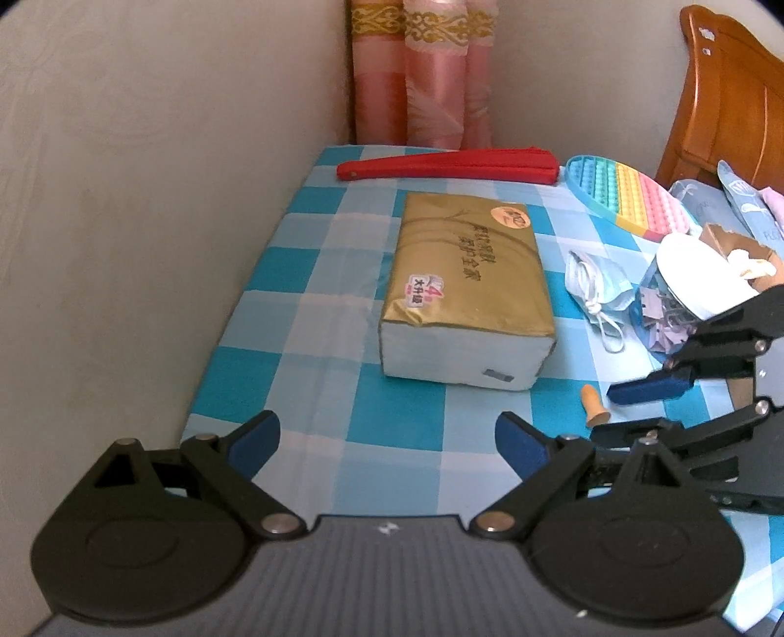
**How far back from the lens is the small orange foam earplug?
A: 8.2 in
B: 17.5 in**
A: 8.2 in

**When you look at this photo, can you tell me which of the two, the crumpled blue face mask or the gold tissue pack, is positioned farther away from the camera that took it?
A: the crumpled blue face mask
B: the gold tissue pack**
A: the crumpled blue face mask

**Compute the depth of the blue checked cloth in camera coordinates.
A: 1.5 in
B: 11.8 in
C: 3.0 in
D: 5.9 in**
B: 11.8 in

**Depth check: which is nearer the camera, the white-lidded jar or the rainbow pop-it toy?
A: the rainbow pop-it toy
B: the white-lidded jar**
B: the white-lidded jar

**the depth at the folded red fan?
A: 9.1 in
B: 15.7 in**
B: 15.7 in

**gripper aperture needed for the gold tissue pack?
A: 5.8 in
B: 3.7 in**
B: 3.7 in

